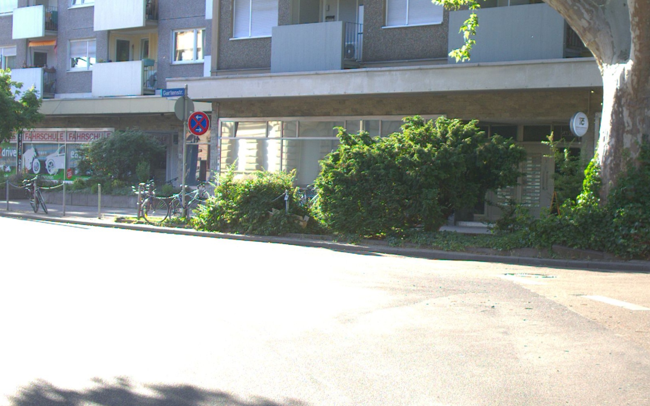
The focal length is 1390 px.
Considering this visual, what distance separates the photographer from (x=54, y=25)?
60855 mm

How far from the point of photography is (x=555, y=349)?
39.1 feet

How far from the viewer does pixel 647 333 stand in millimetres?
13255

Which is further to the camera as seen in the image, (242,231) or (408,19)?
(408,19)

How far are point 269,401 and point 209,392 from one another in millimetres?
521

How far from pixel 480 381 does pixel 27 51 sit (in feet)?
186

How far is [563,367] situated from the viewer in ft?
36.0

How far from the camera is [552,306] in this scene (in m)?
15.3

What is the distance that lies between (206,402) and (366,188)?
18.7 metres

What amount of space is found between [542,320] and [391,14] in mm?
25538

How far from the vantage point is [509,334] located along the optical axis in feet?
42.3

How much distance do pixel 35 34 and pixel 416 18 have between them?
28.6 metres

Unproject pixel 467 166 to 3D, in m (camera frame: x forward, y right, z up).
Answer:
(26.23, 2.70, 0.68)

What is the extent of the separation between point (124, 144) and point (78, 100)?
10587mm

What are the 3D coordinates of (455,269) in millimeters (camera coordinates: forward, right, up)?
(20884, 1963, -996)

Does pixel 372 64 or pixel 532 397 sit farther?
pixel 372 64

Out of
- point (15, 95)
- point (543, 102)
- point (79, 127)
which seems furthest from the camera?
point (79, 127)

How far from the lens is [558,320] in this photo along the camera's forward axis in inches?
550

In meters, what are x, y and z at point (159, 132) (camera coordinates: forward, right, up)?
(58.71, -7.01, 2.99)

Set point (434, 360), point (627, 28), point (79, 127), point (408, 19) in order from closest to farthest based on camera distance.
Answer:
point (434, 360), point (627, 28), point (408, 19), point (79, 127)

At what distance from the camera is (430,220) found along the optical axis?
27266 millimetres

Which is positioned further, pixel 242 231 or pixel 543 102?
pixel 543 102

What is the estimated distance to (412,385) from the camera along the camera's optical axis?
9964 millimetres
